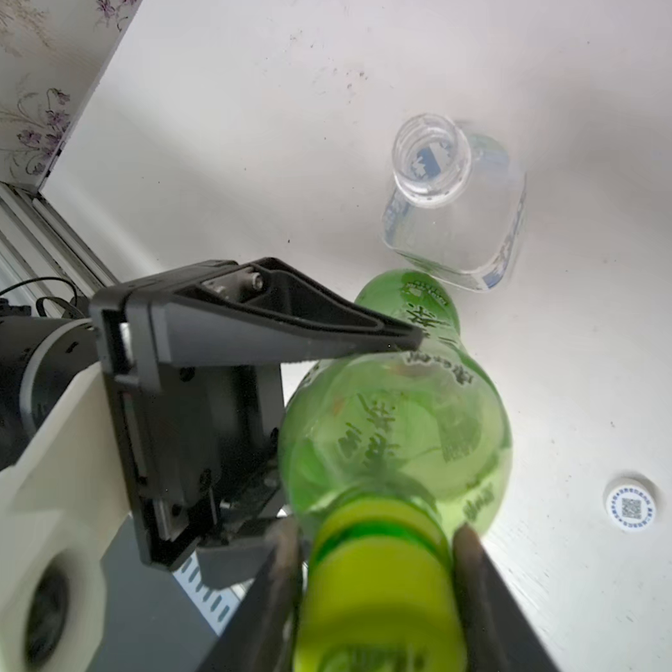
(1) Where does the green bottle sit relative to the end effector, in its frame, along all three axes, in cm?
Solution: right by 0.6 centimeters / up by 1.1 centimeters / forward by 2.6 centimeters
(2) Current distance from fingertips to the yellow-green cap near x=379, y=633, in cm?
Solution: 2.6 centimeters
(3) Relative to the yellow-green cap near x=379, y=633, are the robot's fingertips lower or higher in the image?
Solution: higher
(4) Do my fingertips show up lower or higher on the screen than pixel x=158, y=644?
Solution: higher
